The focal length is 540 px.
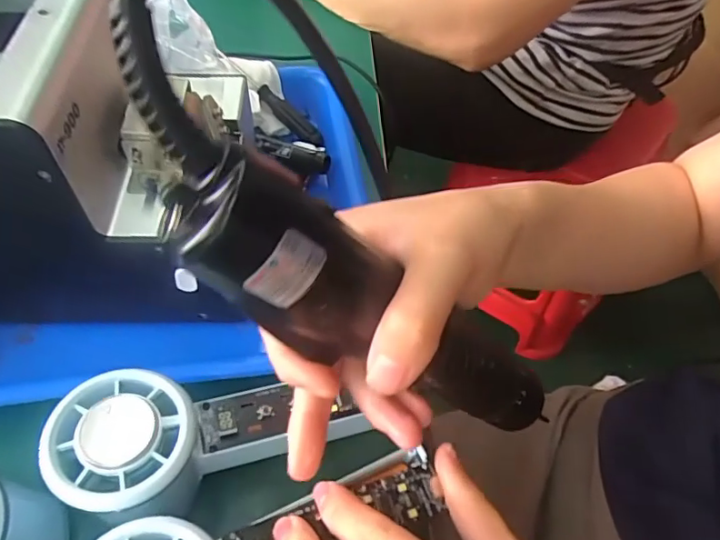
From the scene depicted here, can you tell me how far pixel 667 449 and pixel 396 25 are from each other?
1.277 ft

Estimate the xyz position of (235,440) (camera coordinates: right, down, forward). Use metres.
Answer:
(-0.056, 0.076, 0.240)

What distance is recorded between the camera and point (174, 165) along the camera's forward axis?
26.7 centimetres

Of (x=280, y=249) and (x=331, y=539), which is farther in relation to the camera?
(x=331, y=539)

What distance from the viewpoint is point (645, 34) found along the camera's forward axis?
616 mm

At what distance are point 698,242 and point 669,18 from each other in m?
0.404

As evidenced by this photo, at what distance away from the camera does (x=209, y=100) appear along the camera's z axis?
28.6 cm

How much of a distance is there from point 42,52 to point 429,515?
11.84 inches

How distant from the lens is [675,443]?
1.054ft

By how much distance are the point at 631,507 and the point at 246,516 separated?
21.7cm

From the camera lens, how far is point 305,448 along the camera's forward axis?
0.661 feet

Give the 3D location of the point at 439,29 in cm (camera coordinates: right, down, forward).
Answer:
(6.8, -20.6, 46.2)

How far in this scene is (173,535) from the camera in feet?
0.660

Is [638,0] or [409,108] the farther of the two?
[409,108]

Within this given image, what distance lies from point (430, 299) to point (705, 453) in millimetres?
245

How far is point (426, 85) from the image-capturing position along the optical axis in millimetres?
664

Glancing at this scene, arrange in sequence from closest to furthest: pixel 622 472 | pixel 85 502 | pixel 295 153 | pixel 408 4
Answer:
pixel 85 502
pixel 622 472
pixel 295 153
pixel 408 4

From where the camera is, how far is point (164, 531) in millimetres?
201

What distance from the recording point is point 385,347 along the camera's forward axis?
0.560 feet

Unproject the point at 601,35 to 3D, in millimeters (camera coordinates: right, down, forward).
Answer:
(275, -267, 614)

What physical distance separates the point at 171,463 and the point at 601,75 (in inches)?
26.14

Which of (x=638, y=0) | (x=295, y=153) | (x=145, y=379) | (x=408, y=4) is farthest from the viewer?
(x=638, y=0)
